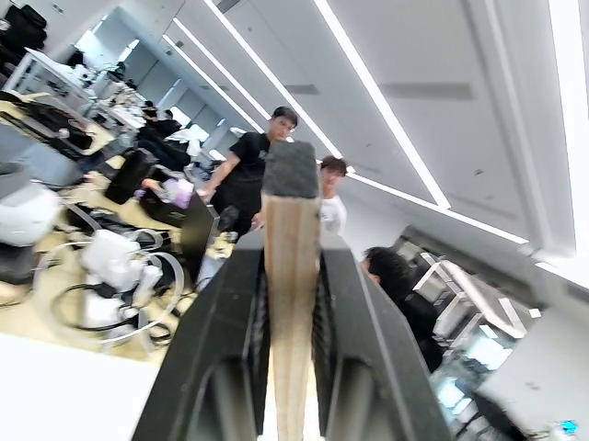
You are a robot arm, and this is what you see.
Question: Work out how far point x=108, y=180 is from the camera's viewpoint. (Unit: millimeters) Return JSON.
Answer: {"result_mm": 1159}

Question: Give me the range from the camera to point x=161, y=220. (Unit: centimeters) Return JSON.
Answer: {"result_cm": 115.5}

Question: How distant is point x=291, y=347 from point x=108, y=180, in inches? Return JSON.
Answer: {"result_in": 52.7}

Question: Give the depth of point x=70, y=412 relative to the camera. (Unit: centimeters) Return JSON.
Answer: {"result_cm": 33.6}

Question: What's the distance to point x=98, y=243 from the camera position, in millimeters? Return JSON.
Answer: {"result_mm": 550}

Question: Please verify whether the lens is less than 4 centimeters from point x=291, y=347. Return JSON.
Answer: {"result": false}

